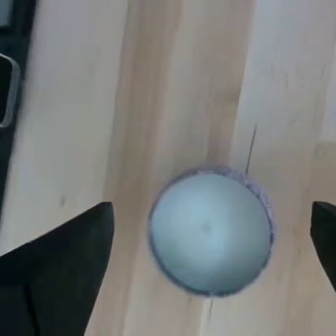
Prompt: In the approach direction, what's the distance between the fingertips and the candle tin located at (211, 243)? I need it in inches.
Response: Roughly 1.0 in.

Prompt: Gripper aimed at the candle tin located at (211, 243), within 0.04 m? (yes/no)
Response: Yes.

